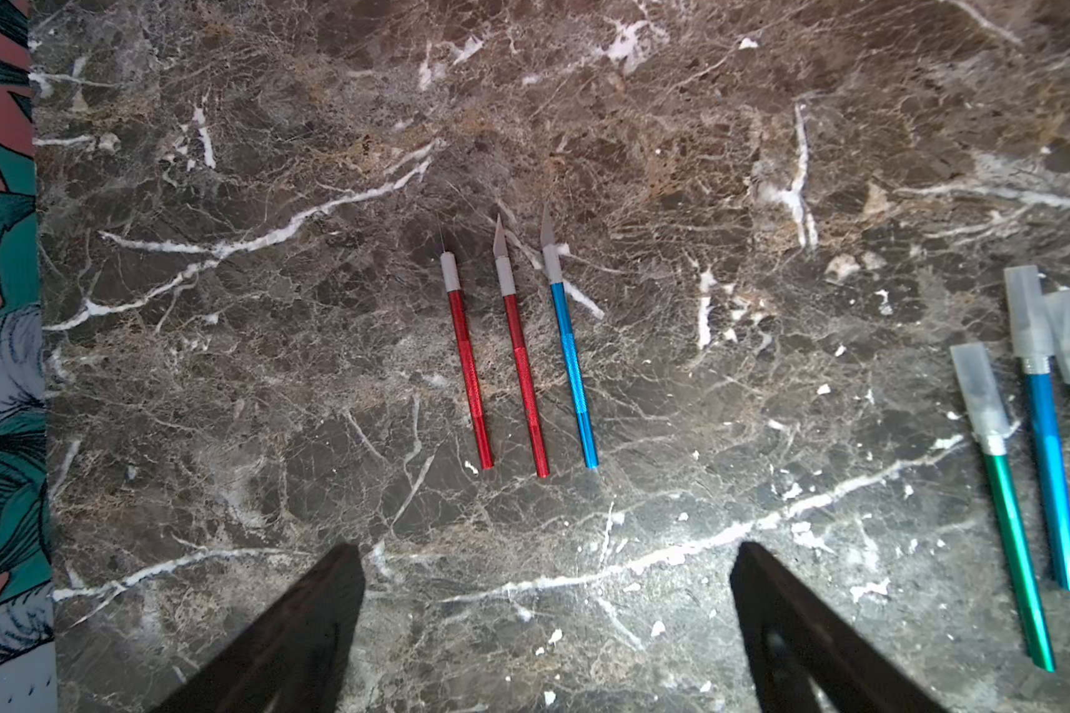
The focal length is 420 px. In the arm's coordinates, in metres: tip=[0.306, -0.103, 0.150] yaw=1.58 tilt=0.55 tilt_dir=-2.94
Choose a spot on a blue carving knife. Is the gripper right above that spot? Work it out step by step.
Blue carving knife: pixel (576, 377)
Spot straight below the gripper: (573, 445)
Error right in the picture ≈ 0.002 m
Error up in the picture ≈ 0.035 m
Picture right, in the arm's axes = (cos(yaw), sin(yaw)) = (cos(1.58), sin(1.58)) = (-0.009, 1.000)
Picture up, in the arm's axes = (-sin(yaw), cos(yaw)) = (-1.000, -0.009)
Move = error right × picture right + error up × picture up = 0.002 × (-0.009, 1.000) + 0.035 × (-1.000, -0.009) = (-0.035, 0.002) m
Goal = tip + move = (0.306, -0.103) + (-0.035, 0.002) = (0.271, -0.101) m
Distance to move = √((-0.035)² + 0.002²) = 0.035 m
Lined up (within 0.02 m)? 0.035 ≥ 0.02, so no
